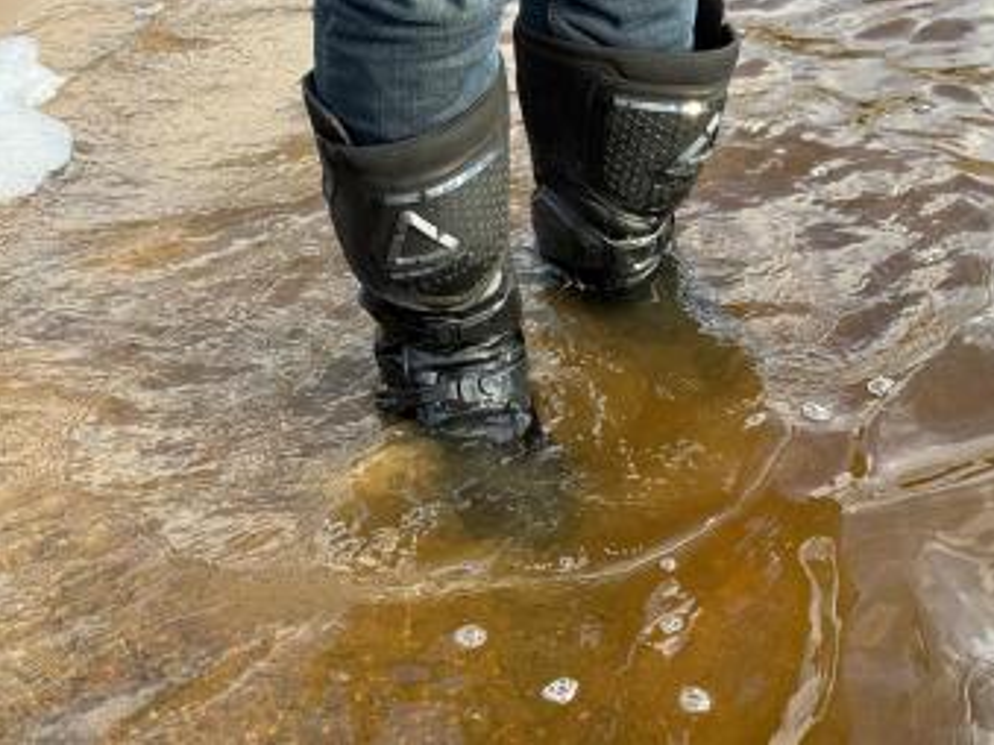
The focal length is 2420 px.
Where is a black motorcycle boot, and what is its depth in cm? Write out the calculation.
Location: (435, 265)
Endpoints: (309, 77), (476, 438)
Span in the image = √((476 − 309)² + (438 − 77)²) = 398 px
Physical span ≈ 29.0 cm
Distance from the camera = focal length × physical span ÷ span in the image = 2420 × 29.0 ÷ 398 = 176.3 cm
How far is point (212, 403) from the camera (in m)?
1.955
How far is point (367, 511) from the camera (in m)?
1.804
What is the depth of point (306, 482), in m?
1.849
